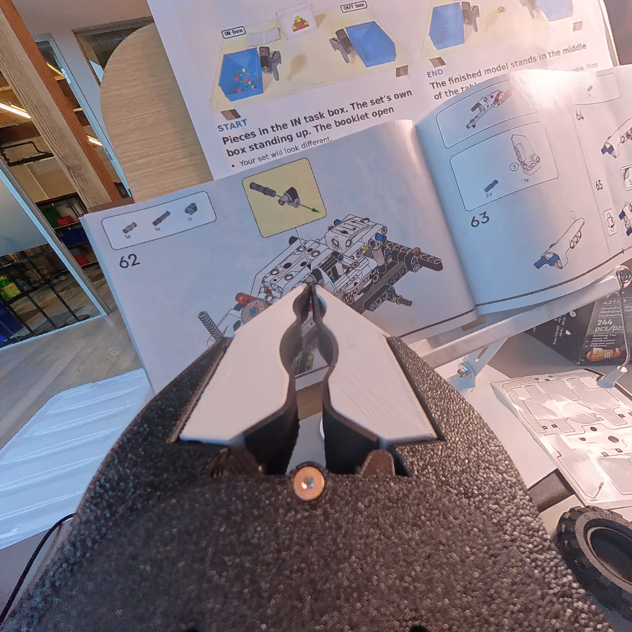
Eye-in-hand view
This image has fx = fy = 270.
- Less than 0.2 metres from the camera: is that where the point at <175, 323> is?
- yes
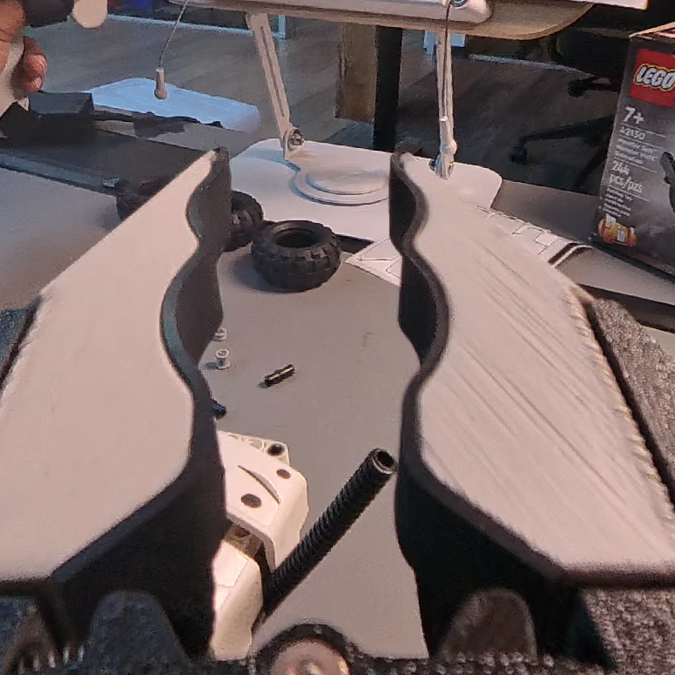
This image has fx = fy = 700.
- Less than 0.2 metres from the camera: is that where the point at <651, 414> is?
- yes
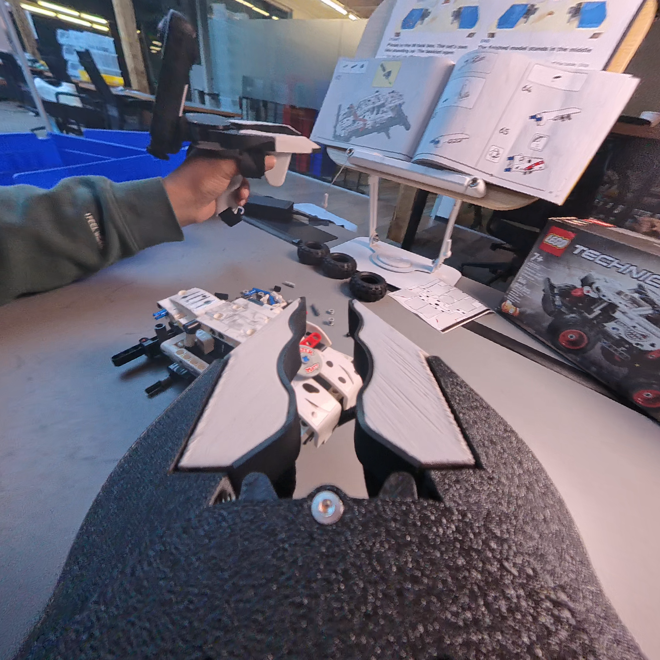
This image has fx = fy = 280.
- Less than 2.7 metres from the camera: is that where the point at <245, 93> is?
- no
